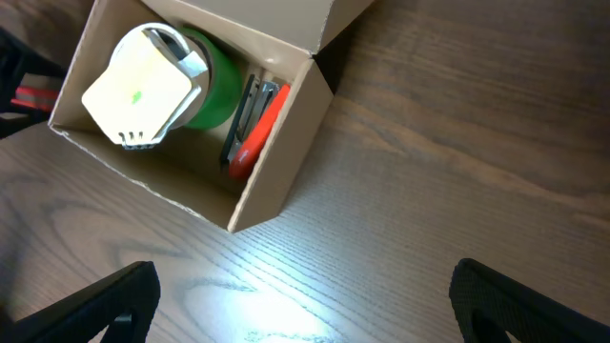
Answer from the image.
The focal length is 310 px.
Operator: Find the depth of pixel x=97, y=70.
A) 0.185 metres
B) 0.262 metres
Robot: B
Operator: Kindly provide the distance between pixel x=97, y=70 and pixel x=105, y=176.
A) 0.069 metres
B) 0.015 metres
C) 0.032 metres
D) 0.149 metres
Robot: D
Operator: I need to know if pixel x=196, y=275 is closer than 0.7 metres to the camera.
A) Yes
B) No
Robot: A
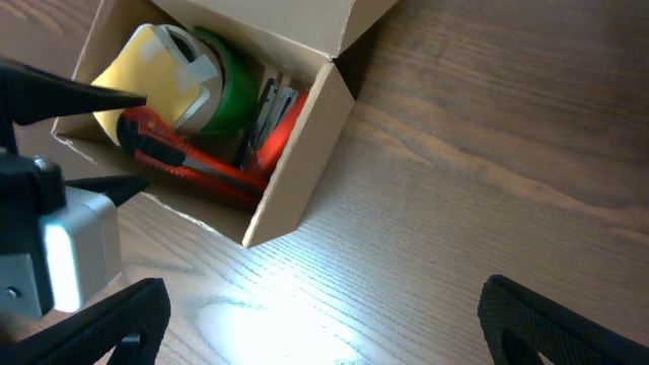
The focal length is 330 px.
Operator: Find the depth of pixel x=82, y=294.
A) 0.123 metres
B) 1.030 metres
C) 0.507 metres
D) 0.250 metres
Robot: A
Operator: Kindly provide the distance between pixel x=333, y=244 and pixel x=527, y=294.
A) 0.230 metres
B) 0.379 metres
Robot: A
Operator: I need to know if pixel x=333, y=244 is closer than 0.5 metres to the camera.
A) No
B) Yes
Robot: B
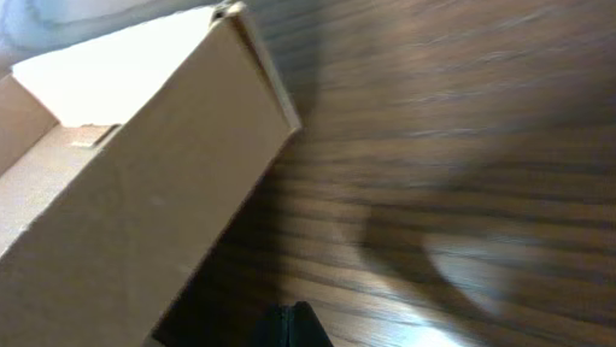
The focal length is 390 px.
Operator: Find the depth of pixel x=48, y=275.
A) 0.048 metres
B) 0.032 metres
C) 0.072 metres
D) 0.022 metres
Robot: C
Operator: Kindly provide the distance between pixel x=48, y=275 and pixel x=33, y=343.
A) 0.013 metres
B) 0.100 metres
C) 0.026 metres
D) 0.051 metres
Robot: A
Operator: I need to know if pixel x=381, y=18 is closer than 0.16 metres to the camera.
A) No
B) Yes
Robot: B
